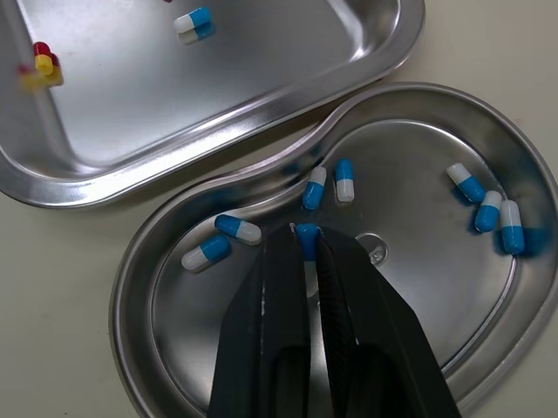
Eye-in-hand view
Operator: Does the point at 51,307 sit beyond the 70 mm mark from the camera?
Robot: Yes.
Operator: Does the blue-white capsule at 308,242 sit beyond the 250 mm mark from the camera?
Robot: No.
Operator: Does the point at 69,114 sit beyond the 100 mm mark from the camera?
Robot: Yes.
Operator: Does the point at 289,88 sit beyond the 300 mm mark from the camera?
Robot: No.
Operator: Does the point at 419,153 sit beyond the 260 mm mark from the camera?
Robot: No.
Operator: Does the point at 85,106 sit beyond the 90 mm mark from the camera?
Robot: Yes.
